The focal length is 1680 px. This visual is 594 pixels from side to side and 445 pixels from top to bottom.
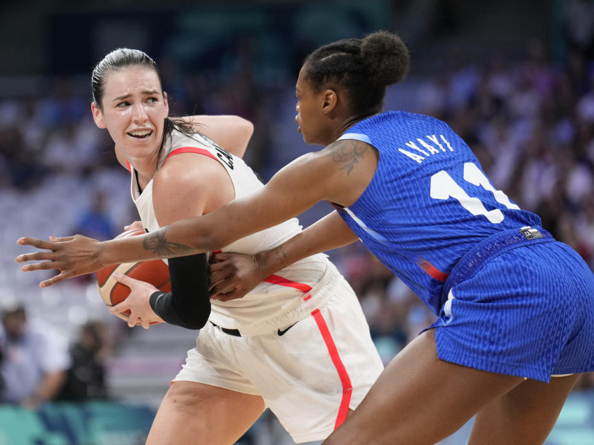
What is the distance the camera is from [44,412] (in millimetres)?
13051

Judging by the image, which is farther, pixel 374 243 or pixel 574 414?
pixel 574 414

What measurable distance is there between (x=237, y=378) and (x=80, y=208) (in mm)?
14680

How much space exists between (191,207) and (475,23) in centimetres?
2220

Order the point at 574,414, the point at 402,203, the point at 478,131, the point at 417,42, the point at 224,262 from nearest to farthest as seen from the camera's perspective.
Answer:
the point at 402,203, the point at 224,262, the point at 574,414, the point at 478,131, the point at 417,42

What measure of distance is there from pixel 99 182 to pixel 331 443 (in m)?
17.1

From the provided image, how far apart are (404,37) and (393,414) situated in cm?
2252

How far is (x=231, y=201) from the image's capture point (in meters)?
5.77

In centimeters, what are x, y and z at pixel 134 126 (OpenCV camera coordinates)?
(-62, -37, 639)

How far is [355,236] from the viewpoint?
6973mm

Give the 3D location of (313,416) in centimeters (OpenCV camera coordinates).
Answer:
(7, 78, 673)

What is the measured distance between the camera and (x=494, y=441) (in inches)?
236

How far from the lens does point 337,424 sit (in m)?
6.64

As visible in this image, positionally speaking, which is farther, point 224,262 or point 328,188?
point 224,262

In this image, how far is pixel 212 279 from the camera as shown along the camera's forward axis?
21.3ft

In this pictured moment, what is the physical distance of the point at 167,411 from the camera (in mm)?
6772

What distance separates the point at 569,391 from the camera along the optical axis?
5963mm

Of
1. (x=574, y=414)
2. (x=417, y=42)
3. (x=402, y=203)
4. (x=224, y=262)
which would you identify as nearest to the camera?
(x=402, y=203)

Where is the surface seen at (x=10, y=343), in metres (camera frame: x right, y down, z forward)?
(-2.41, 1.02, 14.11)

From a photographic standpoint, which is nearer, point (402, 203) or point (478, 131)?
point (402, 203)

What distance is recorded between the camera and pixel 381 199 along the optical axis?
5.37m

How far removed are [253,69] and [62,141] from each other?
525cm

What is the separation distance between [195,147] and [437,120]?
98 cm
